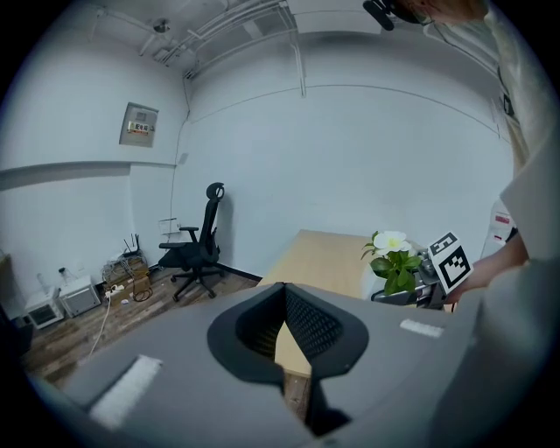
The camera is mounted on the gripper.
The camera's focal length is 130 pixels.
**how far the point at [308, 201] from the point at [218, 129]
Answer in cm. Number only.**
133.0

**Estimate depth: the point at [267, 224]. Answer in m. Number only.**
1.299

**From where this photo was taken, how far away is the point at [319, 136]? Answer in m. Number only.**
0.976

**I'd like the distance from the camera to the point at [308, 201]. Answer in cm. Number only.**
112.3

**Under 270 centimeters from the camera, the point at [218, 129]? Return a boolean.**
true

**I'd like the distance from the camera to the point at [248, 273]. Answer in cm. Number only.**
152.0

